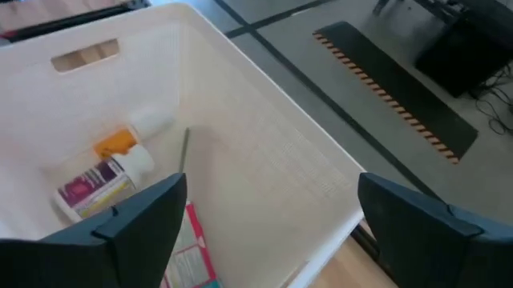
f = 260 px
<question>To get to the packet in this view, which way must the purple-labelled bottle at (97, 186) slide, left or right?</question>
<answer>right</answer>
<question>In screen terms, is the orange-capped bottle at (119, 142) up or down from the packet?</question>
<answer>up</answer>
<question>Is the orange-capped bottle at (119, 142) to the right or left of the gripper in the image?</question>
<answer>left</answer>
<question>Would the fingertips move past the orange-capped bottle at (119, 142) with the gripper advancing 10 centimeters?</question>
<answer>nope</answer>
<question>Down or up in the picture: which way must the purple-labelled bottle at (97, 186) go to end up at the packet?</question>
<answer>down</answer>
